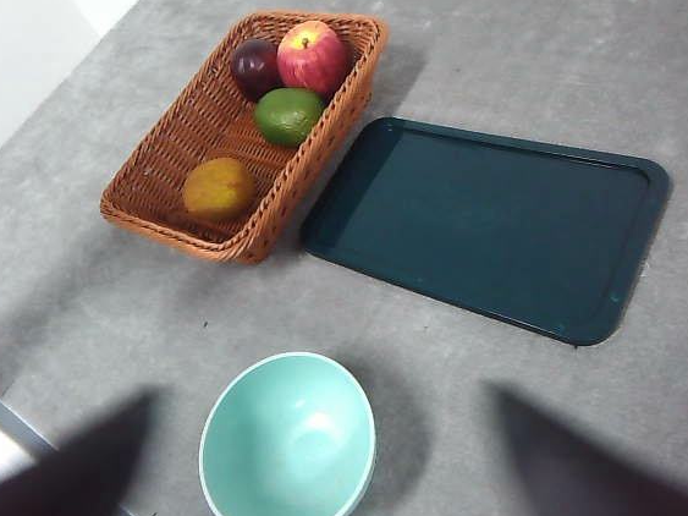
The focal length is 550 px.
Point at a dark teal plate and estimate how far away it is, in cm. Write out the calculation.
Position in the image: (528, 234)
Edge pixels: (342, 162), (639, 262)
Size in the image = √((639 − 342)² + (262 − 162)²) = 313 px
True size ≈ 26.6 cm
Distance from the camera = focal length × true size ÷ size in the image = 550 × 26.6 ÷ 313 = 46.7 cm
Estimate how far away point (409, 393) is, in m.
0.399
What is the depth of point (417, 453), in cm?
37.6
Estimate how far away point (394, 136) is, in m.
0.528
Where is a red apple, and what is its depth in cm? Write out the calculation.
Position in the image: (311, 53)
Edge pixels: (304, 87), (324, 23)
Size in the image = √((324 − 304)² + (87 − 23)²) = 67 px
True size ≈ 6.5 cm
Distance from the camera = focal length × true size ÷ size in the image = 550 × 6.5 ÷ 67 = 53.4 cm
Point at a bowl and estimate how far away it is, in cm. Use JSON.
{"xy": [286, 454], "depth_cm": 40.4}
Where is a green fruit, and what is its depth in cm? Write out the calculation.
Position in the image: (286, 114)
Edge pixels: (269, 139), (303, 88)
Size in the image = √((303 − 269)² + (139 − 88)²) = 61 px
True size ≈ 5.8 cm
Distance from the camera = focal length × true size ÷ size in the image = 550 × 5.8 ÷ 61 = 52.3 cm
